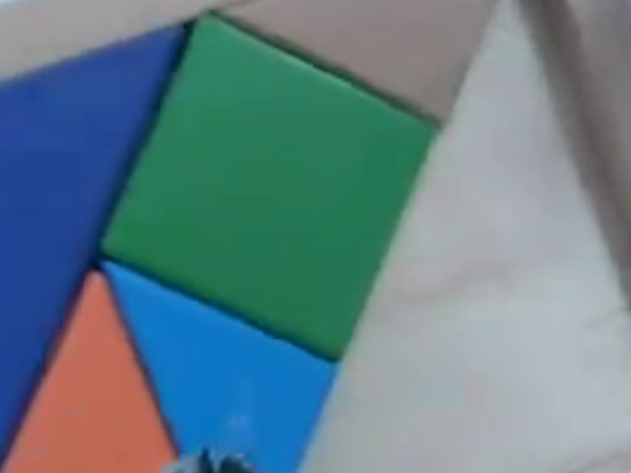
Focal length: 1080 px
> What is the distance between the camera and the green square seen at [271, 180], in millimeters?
150 millimeters
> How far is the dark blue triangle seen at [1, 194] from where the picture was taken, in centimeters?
14.4 centimeters
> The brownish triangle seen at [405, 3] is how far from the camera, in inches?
6.2 inches
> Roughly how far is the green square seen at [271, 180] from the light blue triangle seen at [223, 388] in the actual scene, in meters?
0.029 meters
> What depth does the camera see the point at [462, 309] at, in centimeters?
15.9 centimeters
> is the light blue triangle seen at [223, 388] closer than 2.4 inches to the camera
no
